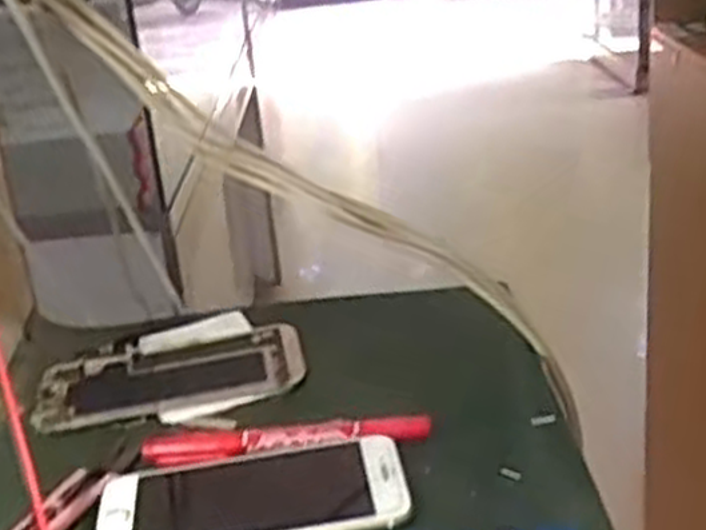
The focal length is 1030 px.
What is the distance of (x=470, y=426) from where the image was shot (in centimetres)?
50.2

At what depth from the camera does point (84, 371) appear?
0.59m

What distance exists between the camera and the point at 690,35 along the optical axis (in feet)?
3.89

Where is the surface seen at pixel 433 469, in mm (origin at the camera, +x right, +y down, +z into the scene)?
(37, 94, 474)

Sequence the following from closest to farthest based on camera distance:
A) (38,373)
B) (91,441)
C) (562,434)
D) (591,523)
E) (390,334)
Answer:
(591,523) < (562,434) < (91,441) < (38,373) < (390,334)

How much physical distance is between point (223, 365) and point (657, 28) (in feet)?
2.71

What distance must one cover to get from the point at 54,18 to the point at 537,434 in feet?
0.96

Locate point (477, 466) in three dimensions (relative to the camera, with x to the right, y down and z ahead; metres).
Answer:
(0.057, 0.093, 0.472)

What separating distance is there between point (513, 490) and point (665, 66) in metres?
0.89

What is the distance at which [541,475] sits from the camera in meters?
0.46

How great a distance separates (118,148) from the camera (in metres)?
0.52

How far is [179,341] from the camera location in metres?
0.61

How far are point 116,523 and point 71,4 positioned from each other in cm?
23.0

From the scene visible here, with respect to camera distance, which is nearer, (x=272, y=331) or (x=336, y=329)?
(x=272, y=331)

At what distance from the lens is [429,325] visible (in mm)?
647

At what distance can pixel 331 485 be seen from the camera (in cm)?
48.6

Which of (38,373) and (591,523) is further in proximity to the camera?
(38,373)

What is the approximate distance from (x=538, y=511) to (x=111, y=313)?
315mm

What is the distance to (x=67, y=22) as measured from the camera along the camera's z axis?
468mm

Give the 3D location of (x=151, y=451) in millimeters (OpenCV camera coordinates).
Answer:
(-97, 90, 499)

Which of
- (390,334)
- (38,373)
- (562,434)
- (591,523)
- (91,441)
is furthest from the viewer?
(390,334)

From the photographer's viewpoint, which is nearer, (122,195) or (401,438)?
(401,438)

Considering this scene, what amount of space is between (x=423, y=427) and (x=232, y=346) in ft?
0.48
